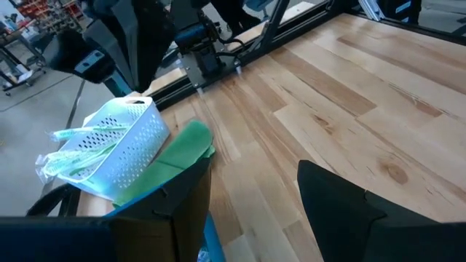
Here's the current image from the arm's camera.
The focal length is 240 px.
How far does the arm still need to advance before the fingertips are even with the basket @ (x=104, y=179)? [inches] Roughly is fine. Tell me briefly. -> 9 in in the pointing direction.
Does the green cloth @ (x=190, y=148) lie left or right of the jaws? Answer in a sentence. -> It's left for the green cloth.
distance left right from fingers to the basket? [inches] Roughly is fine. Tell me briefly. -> 8 in to the left, approximately.
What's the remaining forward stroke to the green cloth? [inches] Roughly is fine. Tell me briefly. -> 12 in ahead.
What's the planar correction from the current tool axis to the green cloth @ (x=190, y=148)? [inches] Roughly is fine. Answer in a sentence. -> You'd move 4 in to the left and 5 in down.
